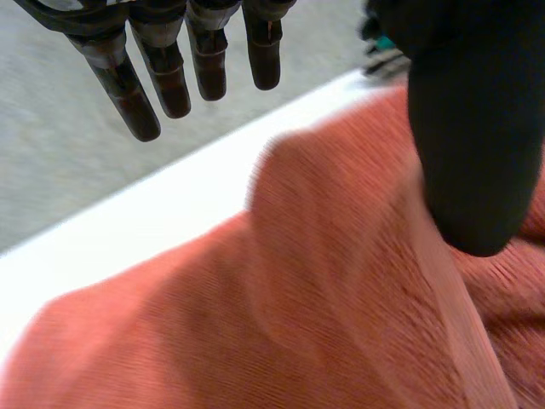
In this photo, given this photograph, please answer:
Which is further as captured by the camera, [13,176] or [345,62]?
[345,62]

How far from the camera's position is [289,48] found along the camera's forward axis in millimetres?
793

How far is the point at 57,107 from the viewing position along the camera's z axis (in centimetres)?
55.9

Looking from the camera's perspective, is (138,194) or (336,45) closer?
(138,194)

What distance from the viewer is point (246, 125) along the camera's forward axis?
764mm

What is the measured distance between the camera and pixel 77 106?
0.576 meters

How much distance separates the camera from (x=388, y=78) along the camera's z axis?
0.635 m

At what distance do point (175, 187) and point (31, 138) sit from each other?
0.263 meters

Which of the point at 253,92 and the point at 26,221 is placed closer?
the point at 26,221

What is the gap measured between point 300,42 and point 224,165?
457mm

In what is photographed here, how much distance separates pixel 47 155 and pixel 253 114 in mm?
417

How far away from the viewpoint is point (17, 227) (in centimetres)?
56.0

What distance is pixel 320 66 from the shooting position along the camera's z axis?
2.810 feet

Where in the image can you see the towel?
[281,307]

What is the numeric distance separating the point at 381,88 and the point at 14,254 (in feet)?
2.225

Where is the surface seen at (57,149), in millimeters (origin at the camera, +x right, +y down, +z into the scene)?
(-372, -100, 571)

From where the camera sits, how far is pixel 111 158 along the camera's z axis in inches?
24.46

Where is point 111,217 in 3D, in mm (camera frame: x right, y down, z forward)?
(-248, 16, 509)
